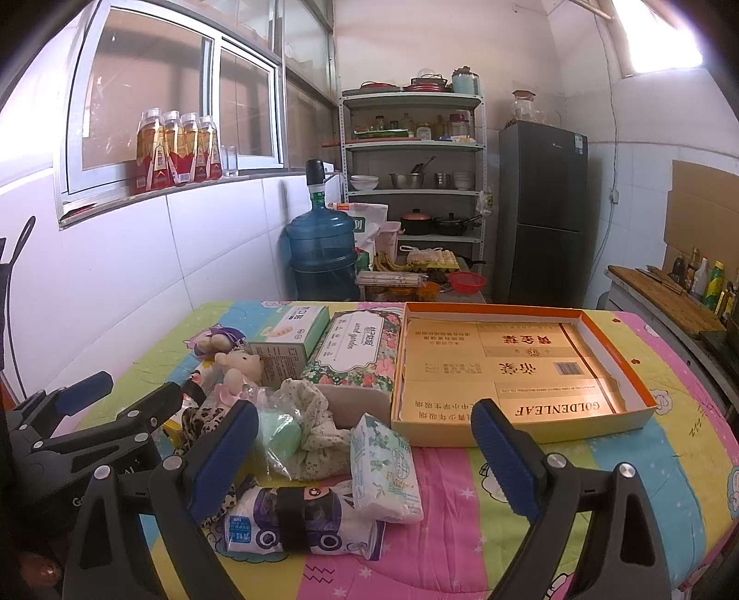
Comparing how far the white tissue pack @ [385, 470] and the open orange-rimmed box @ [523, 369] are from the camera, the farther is the open orange-rimmed box.
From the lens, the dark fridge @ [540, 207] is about 1517 millimeters away.
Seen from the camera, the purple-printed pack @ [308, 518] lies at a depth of 154 millimeters.
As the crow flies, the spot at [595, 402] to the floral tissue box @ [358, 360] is 277 millimeters.
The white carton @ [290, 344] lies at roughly 275 millimeters from the camera.
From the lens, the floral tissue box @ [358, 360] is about 256 millimeters away.
